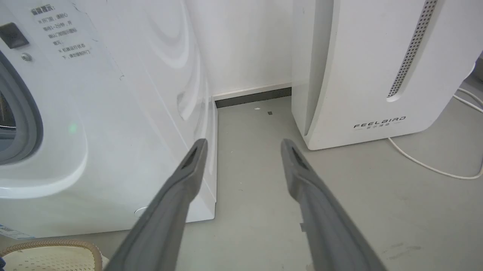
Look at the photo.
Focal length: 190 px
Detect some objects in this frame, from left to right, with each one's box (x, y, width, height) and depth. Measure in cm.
1. white washing machine: [0, 0, 217, 239]; 21.3 cm
2. white air purifier: [292, 0, 191, 150]; 38.2 cm

